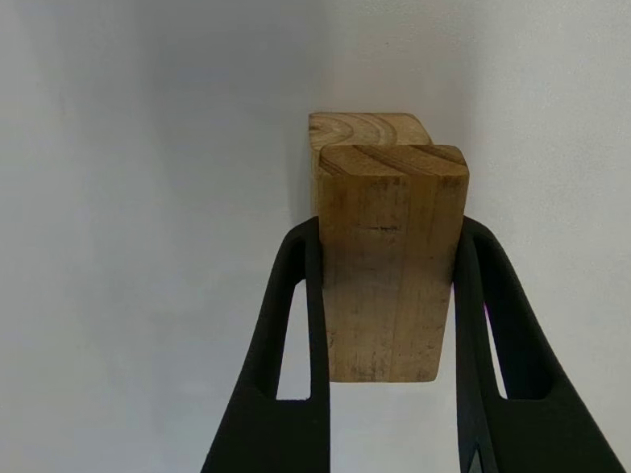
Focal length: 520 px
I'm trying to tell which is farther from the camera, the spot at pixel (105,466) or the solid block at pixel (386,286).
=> The spot at pixel (105,466)
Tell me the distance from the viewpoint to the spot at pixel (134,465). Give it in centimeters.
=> 20.4 centimeters
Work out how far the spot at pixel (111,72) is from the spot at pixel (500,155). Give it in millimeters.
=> 108 millimeters
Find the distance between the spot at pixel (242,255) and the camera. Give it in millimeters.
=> 162 millimeters
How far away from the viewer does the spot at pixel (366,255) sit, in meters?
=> 0.118 meters
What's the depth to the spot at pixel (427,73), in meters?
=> 0.138 meters
